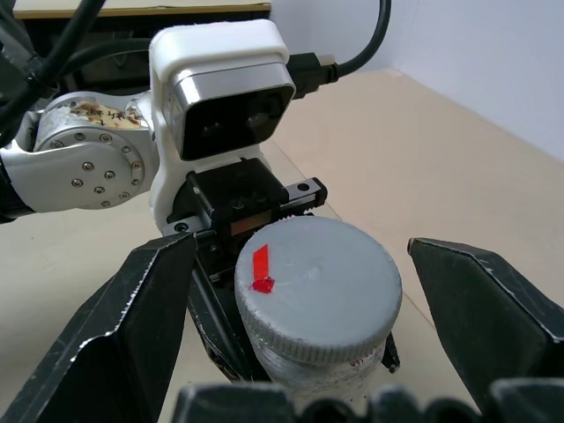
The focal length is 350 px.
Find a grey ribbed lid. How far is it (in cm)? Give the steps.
Pixel: (330, 308)
Opposite edges: (235, 290), (401, 290)
Size in pixels = 401 - 235 = 166 px
Physical size ≈ 4.6 cm
Distance = focal length × physical size / size in pixels = 350 × 4.6 / 166 = 9.7 cm
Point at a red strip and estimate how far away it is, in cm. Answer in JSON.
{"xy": [263, 284], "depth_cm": 9.7}
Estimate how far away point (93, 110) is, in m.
0.190
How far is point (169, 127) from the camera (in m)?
0.129
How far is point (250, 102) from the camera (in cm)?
11.8
